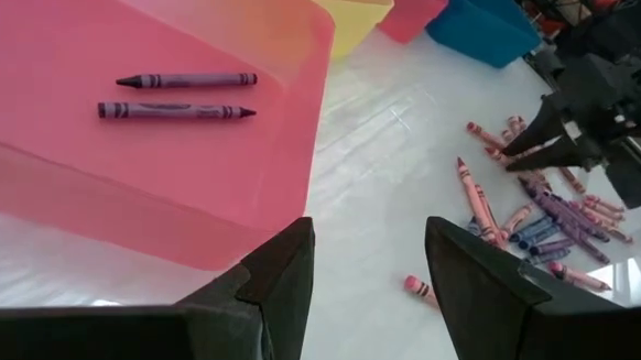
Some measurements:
If the arm adds an item to the left end of the row formed by the pink crayon at x=415, y=285 and the blue-grey crayon at x=560, y=253, which one does it go next to, the pink crayon at x=415, y=285 or the blue-grey crayon at x=560, y=253?
Answer:
the pink crayon
In the camera view, does sliding the purple crayon at x=209, y=79 away from the blue-grey crayon at x=560, y=253 mean moving it right or left?
Answer:
left
Which way should the camera turn, right or left, for the pink tray at x=183, y=191 to leave the frame before whatever is at the centre of the current view does?
Answer:
right
If you listed the objects in the order a Hebrew reader scans a line, which comes first, the pink crayon at x=415, y=285 or the purple crayon at x=209, y=79?
Answer:
the pink crayon
If the pink tray at x=183, y=191 were dragged vertically to the bottom of the photo, would the bottom-right quarter contain it?
Answer:
no
To make 'the pink crayon at x=415, y=285 is ___ the camera than the blue-grey crayon at x=560, y=253' true, which would you put in the blank, farther from or closer to?
Answer:
closer to
